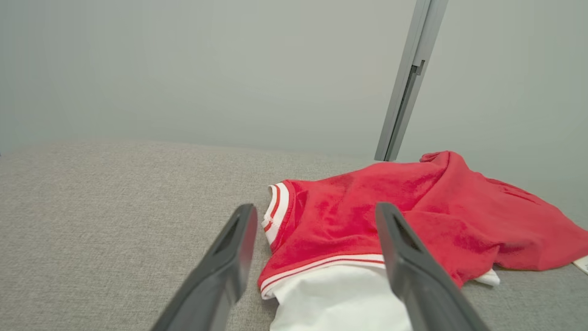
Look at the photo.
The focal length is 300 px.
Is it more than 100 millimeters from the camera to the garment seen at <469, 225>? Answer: yes
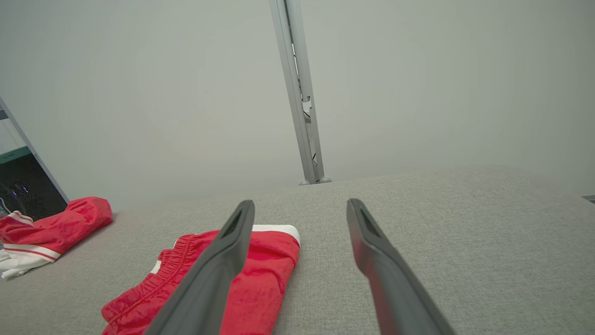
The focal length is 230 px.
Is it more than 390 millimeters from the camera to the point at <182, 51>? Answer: yes
